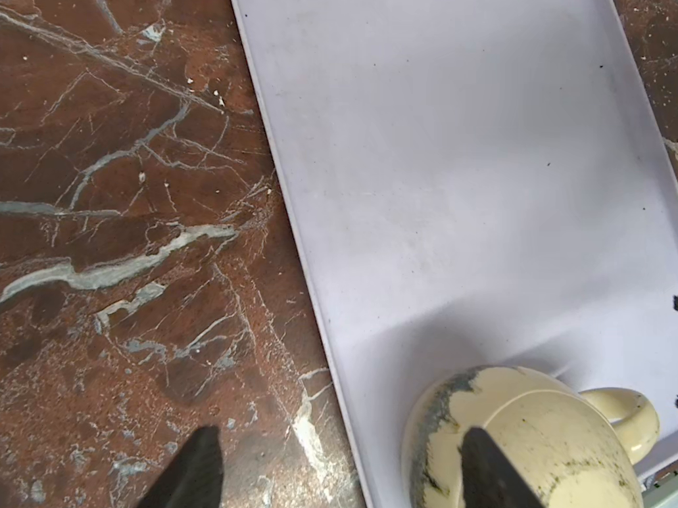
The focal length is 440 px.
Q: Which way, right or left, is the wrong direction to pan the camera to centre the handle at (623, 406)?
[1] left
[2] right
A: [1] left
Q: In a selfie-style mirrored version of this photo, is the mug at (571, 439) on the left side?
[1] yes
[2] no
A: [1] yes
